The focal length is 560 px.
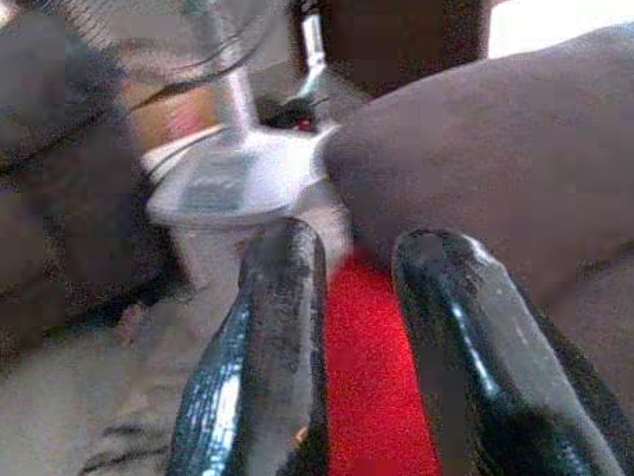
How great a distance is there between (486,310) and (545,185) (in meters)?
0.476

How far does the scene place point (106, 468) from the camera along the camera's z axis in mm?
915

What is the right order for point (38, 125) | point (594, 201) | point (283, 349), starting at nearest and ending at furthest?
point (283, 349)
point (594, 201)
point (38, 125)

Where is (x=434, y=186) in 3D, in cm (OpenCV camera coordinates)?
(10.3, -4.5, 49.3)

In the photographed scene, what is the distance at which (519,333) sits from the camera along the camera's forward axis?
65mm

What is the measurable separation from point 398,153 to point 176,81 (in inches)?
15.08

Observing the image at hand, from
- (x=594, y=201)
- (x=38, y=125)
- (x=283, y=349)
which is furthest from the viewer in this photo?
(x=38, y=125)

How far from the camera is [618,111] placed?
0.554 meters

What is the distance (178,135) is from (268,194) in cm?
38.3

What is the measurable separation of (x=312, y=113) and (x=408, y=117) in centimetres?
48.9

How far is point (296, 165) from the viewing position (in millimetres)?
888

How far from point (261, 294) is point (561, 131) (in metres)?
0.528

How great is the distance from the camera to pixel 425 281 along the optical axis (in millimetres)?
82

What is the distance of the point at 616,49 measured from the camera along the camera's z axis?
0.618 m

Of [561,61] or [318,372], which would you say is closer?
[318,372]

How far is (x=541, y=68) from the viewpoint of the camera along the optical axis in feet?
1.927

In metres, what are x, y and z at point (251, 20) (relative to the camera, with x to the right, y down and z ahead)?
(-0.080, -0.266, 0.689)

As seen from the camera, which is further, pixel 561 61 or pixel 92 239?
pixel 92 239

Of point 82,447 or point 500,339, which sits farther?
point 82,447

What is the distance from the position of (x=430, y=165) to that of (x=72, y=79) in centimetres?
66.2

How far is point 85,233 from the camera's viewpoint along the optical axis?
1025mm

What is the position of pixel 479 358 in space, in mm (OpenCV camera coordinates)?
(19, 14, 64)

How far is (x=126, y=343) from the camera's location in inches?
44.60
